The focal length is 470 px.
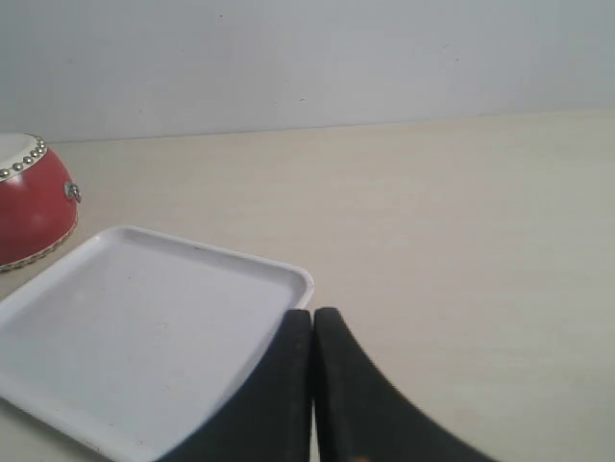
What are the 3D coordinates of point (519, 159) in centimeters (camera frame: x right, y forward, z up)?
(24.8, 55.6, 6.2)

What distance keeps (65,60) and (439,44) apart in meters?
0.520

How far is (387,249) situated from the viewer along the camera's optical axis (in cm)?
44.0

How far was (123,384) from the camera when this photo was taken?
1.119 feet

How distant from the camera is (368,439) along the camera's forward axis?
0.213 ft

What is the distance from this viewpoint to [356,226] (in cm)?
47.6

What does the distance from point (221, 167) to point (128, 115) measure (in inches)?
8.27

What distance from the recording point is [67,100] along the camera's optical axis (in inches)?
28.47

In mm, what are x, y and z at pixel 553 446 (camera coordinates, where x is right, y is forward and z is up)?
(143, 277, -135)

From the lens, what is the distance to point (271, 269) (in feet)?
1.425

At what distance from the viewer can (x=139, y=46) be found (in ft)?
2.158

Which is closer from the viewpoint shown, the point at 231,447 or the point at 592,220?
the point at 231,447

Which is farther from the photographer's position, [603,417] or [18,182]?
[18,182]

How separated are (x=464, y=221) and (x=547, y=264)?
86mm

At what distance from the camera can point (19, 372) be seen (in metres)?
0.361

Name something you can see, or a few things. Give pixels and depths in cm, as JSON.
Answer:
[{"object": "tray", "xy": [125, 337], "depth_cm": 37.9}]

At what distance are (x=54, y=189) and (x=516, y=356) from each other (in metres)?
0.443

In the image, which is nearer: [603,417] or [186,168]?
[603,417]
